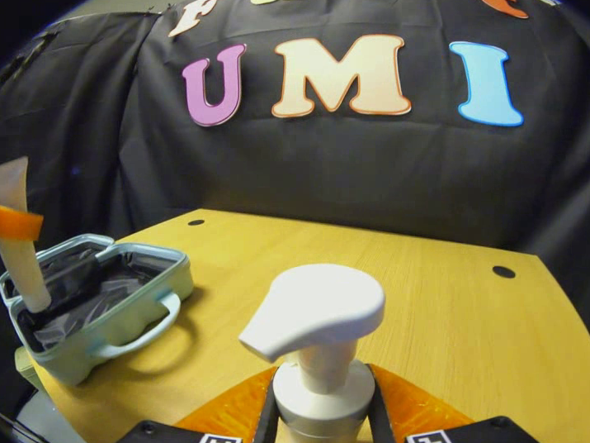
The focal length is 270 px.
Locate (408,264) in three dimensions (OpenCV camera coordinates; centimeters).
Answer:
(24.8, 10.4, 53.7)

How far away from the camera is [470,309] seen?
1.193ft

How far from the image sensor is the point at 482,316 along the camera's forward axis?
0.338 meters

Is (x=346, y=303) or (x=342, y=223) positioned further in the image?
(x=342, y=223)

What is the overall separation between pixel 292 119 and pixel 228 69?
1.120ft

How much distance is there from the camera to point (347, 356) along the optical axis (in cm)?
8.5

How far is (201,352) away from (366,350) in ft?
0.749

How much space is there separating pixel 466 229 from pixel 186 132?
1040mm

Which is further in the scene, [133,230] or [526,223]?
[133,230]

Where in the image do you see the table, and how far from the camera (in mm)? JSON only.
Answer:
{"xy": [455, 338], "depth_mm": 302}

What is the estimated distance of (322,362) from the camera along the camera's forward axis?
0.269 feet

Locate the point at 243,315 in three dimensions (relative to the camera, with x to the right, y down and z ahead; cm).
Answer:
(-8.6, 16.6, 39.3)

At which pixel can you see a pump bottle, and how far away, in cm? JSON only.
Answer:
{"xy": [317, 363], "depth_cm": 8.3}

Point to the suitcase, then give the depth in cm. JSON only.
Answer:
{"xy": [120, 326], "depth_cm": 29.6}

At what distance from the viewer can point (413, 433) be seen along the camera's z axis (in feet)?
0.189

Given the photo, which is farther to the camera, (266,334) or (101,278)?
(101,278)

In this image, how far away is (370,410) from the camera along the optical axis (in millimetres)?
89

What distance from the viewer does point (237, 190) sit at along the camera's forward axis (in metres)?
0.917

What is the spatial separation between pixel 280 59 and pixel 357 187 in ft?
1.764

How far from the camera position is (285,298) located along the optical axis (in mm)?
83
